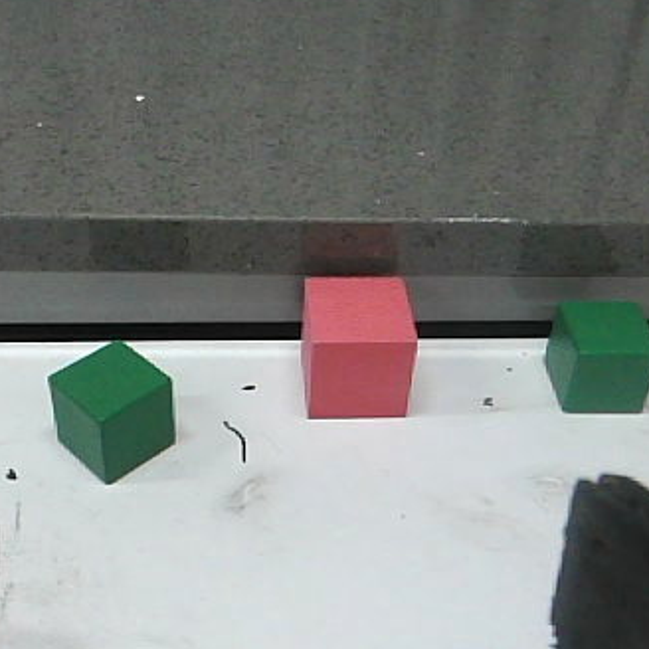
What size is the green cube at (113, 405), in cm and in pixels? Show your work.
Actual size ≈ 6.5 cm
Edge pixels: (88, 357), (143, 462)
Size in pixels = √((143 - 88)² + (462 - 357)²) = 119 px
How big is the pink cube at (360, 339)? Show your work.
Actual size ≈ 8.2 cm
Edge pixels: (360, 278), (360, 416)
Size in pixels = 416 - 278 = 138 px
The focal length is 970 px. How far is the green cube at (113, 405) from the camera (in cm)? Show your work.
Depth = focal length · actual size / size in pixels = 970 · 6.5 / 119 = 53.0 cm
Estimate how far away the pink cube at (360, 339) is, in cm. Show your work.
Depth = focal length · actual size / size in pixels = 970 · 8.2 / 138 = 57.6 cm
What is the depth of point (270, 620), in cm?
46.4
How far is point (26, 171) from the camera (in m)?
0.60
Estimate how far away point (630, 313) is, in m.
0.58
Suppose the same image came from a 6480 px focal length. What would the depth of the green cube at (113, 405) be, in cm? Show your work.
Depth = focal length · actual size / size in pixels = 6480 · 6.5 / 119 = 353.9 cm
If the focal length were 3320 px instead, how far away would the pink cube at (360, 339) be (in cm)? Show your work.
Depth = focal length · actual size / size in pixels = 3320 · 8.2 / 138 = 197.3 cm
